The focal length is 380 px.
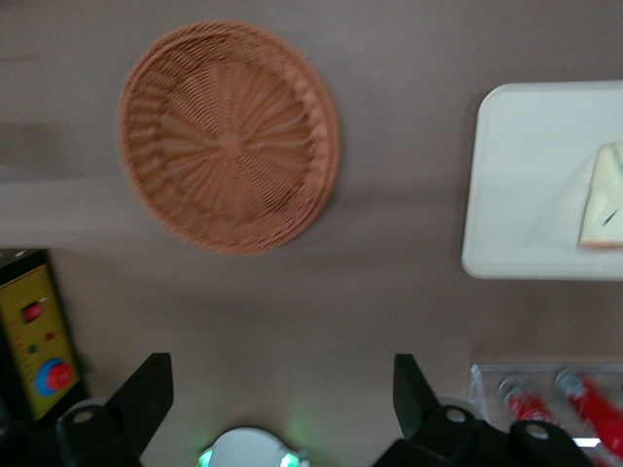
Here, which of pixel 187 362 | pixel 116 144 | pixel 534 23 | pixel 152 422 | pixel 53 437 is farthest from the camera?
pixel 187 362

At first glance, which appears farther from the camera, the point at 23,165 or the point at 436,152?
the point at 23,165

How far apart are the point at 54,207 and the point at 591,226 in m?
0.803

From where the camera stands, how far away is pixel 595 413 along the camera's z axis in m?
0.527

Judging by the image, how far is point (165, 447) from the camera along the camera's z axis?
2.427 ft

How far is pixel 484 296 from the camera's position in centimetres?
58.0

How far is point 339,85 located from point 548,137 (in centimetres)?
28.6

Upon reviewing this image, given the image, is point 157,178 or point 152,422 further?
point 157,178

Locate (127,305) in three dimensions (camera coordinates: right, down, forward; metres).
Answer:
(-0.319, 0.115, 0.641)

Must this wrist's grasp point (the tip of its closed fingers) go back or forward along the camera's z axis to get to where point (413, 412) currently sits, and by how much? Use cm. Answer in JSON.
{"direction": "back", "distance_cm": 4.6}

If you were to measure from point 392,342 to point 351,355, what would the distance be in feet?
0.236

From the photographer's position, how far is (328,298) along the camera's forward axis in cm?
60.4

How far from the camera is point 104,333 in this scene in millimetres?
663

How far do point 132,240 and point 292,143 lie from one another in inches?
11.91

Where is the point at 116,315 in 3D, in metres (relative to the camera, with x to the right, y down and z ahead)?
(-0.342, 0.133, 0.649)

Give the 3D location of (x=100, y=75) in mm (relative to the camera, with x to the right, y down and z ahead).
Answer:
(-298, -228, 523)

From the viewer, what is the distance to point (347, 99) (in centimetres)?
50.5

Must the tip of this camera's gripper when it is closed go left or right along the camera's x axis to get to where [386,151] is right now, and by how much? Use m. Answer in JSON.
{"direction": "right", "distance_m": 0.113}

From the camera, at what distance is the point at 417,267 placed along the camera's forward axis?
57.4cm

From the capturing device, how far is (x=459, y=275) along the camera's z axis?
0.573m

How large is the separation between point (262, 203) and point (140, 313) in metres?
0.299

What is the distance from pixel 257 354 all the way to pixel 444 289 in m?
0.330

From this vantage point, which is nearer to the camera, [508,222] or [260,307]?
[508,222]

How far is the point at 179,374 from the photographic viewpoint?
678 millimetres

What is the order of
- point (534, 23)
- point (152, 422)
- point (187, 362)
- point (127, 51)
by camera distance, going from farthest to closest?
point (187, 362), point (127, 51), point (534, 23), point (152, 422)

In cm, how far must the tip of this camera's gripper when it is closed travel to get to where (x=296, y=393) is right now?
55.4

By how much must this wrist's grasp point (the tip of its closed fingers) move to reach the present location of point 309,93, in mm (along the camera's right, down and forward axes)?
(6, -234, 310)
